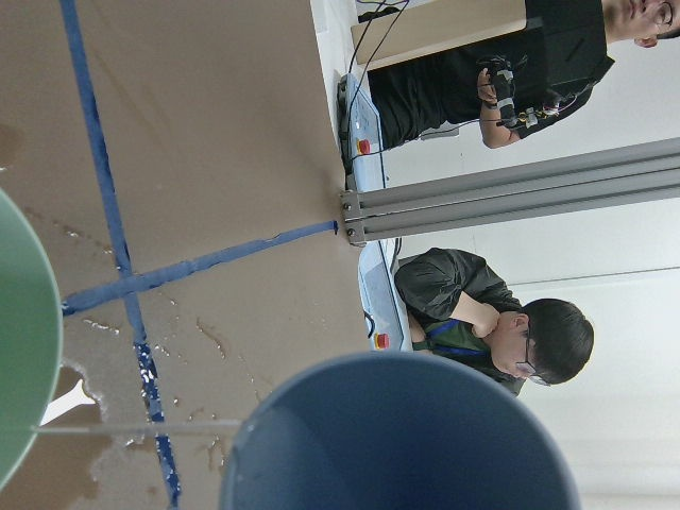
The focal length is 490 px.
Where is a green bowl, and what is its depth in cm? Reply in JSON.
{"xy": [29, 294], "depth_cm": 17.3}
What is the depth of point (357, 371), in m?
0.17
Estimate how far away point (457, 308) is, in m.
1.28
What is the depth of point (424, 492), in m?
0.17
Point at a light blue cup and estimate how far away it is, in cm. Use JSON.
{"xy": [376, 430], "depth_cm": 17.2}
